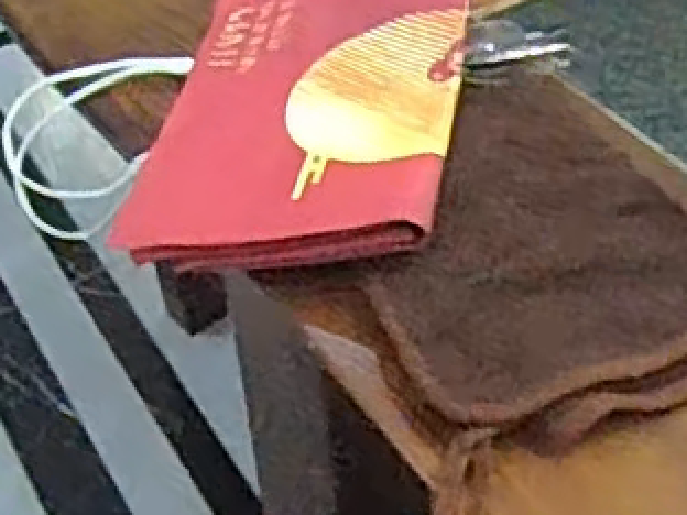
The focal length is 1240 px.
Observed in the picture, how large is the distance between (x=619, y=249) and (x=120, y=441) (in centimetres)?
98.0

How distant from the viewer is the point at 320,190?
54.4 cm

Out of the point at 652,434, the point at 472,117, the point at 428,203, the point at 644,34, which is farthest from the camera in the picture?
the point at 644,34

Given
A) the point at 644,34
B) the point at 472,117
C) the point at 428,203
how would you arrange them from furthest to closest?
the point at 644,34 > the point at 472,117 > the point at 428,203

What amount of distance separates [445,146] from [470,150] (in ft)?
0.04

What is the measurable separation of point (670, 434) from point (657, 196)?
0.12 metres

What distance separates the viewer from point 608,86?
2.056 feet

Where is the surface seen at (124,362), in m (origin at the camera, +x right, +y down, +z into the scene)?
(-0.260, 0.123, 1.480)

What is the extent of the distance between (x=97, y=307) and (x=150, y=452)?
233mm

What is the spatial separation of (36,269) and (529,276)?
1.16 metres

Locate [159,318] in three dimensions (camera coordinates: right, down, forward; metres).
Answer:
(-0.217, 0.071, 1.467)

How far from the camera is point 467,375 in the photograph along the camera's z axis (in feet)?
1.56

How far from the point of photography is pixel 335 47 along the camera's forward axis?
2.091 feet

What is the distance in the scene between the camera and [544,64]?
632 mm

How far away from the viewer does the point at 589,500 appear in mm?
449

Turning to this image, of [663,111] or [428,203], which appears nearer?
[428,203]

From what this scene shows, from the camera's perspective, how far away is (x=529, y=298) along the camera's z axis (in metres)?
0.50

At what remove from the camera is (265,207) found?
540 mm

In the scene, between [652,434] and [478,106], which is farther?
[478,106]

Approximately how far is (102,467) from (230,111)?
0.84 m

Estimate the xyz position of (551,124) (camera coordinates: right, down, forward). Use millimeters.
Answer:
(97, -62, 579)

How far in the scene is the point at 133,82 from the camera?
26.05 inches
